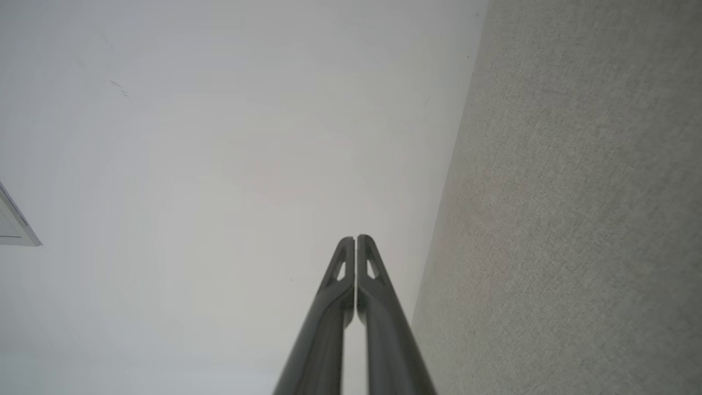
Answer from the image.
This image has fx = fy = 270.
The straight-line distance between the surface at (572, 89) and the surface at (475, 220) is 6 inches.
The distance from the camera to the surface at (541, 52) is 8 inches.
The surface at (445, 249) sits 15 inches from the camera.
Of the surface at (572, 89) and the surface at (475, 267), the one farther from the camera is the surface at (475, 267).
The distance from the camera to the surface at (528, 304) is 8 inches.
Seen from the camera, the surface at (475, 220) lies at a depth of 12 inches.
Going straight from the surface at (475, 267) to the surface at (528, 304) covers 3 inches.
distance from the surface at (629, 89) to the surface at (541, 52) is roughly 4 inches
